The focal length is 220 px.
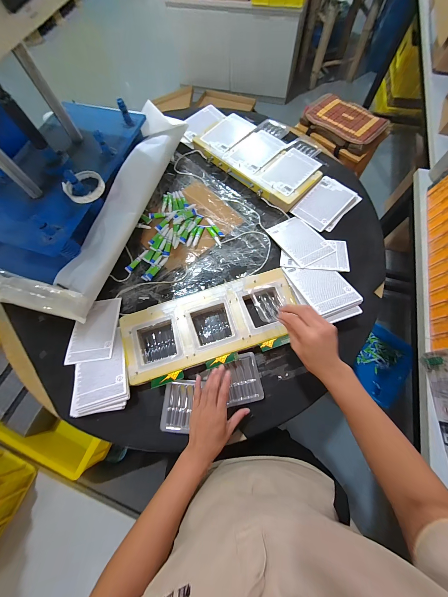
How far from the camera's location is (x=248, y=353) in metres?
0.510

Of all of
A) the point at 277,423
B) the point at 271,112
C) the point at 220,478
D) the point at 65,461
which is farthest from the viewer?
the point at 271,112

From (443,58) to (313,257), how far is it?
1.028 meters

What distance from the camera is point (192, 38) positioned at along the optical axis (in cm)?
174.2

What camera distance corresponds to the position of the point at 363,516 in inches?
34.47

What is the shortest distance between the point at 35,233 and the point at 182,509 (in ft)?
2.052

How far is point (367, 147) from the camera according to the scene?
3.272ft

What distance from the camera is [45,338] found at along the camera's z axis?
1.900ft

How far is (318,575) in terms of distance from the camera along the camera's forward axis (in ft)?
0.639

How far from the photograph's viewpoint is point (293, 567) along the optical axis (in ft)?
0.668

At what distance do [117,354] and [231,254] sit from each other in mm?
392

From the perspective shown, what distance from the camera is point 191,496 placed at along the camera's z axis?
1.234 ft

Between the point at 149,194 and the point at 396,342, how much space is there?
1.402 m

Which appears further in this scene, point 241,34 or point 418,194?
point 241,34

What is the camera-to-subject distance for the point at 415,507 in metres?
0.290

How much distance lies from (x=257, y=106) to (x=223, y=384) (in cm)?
252.1

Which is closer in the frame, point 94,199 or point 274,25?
point 94,199

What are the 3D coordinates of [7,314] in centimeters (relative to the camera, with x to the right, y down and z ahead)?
(-59.1, 4.3, 60.9)

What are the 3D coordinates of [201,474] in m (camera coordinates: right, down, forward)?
(-0.039, 0.307, 0.389)

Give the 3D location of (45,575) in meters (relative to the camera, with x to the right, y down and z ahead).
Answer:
(-0.470, 0.730, 0.587)

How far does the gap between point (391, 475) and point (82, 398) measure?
564 millimetres

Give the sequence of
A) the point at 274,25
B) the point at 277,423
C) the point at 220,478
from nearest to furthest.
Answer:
1. the point at 220,478
2. the point at 277,423
3. the point at 274,25

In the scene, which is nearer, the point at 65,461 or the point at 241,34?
the point at 65,461
